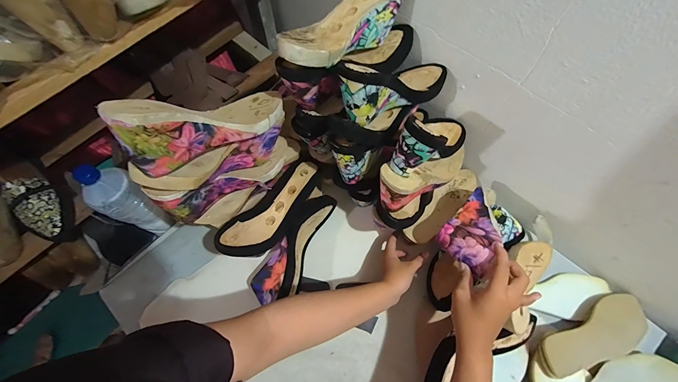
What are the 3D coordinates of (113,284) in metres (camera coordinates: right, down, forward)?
(-0.422, 0.175, 0.552)

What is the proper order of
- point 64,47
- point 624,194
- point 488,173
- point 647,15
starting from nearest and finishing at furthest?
point 647,15
point 64,47
point 624,194
point 488,173

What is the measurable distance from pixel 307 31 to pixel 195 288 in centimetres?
49.1

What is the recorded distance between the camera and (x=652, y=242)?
45.4 centimetres

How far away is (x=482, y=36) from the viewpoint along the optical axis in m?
0.428

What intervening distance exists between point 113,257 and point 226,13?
0.673m

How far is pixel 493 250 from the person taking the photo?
0.418 m

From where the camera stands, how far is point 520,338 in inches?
18.97

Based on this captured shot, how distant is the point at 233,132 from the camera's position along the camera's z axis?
1.359 feet

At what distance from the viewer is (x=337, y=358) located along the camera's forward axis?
20.63 inches

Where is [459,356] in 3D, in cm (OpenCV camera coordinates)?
(15.2, 20.8, 37.0)

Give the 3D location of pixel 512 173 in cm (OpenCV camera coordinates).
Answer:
(33.5, -3.4, 56.9)

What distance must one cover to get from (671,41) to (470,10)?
0.714 ft

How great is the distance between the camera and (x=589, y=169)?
1.481 feet

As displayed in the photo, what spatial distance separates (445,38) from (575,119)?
22.5 centimetres

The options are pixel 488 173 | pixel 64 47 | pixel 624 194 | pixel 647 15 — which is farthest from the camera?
pixel 488 173

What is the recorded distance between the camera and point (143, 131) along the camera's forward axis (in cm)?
30.5

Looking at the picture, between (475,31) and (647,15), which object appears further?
(475,31)

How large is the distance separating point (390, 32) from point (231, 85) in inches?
15.39

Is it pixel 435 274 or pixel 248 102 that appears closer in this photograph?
pixel 248 102

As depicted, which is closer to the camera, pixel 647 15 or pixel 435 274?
pixel 647 15

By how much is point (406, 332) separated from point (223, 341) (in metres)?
0.364

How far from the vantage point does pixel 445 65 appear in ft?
1.656
